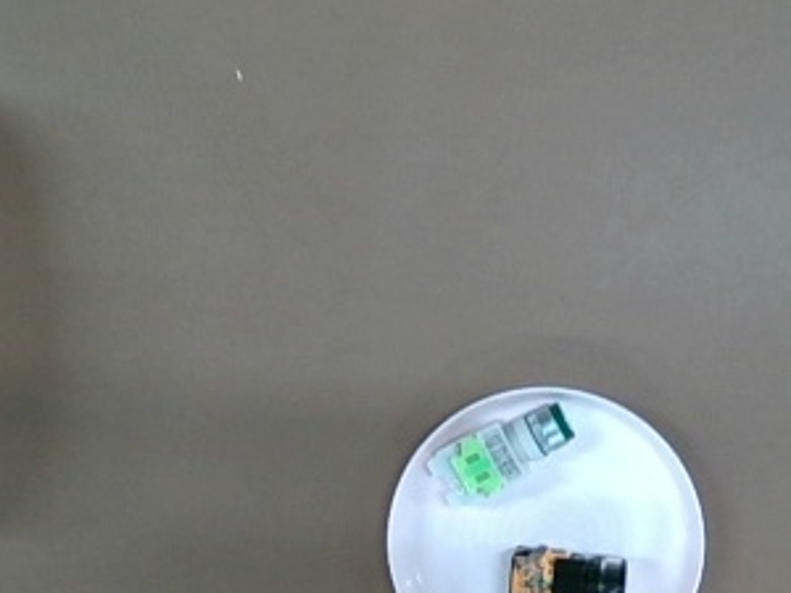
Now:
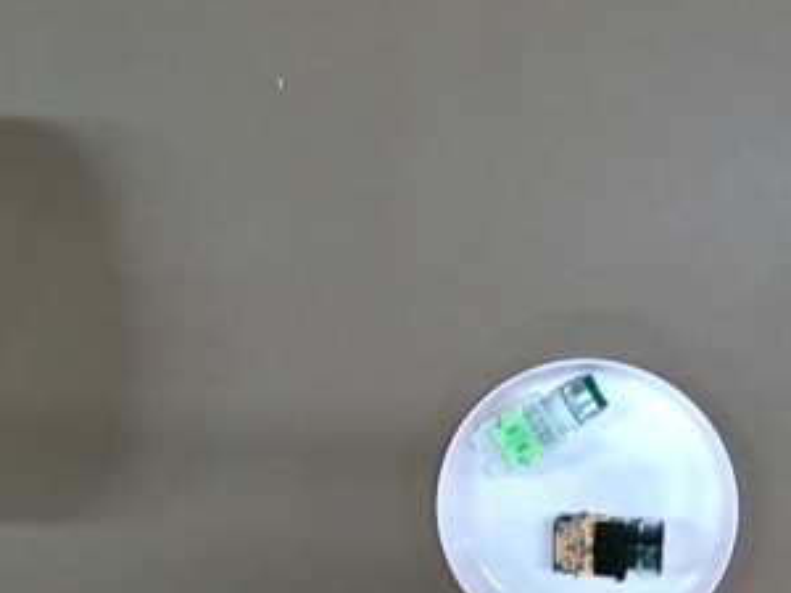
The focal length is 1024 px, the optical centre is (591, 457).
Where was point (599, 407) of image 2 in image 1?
[565, 438]
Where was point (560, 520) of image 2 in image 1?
[517, 555]
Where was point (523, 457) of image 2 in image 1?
[482, 487]
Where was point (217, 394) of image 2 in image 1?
[154, 403]
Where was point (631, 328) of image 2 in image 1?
[602, 355]
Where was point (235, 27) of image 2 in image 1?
[192, 11]
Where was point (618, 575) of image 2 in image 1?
out of view
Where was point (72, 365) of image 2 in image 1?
out of view
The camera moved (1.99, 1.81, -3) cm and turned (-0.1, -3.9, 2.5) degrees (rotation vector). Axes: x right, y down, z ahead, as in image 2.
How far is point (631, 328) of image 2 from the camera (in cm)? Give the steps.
Same point in image 1: (602, 355)
Lens distortion: small
Without the rotation = (602, 355) rotated by (0.1, 3.9, -2.5) degrees = (667, 351)
Shift in x = 667 - 631 = 36 px
Pixels from centre = 667 - 591 = 76 px
Depth = (focal length * move right - pixels from centre * move ahead) / shift = (1024 * 1.99 - 76 * (-3)) / 36 = (2037.76 - (-228)) / 36 = 2265.76 / 36 = 62.9 cm
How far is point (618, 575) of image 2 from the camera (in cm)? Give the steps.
Same point in image 1: out of view, so can't triangulate
Depth by eye ~ 61.4 cm
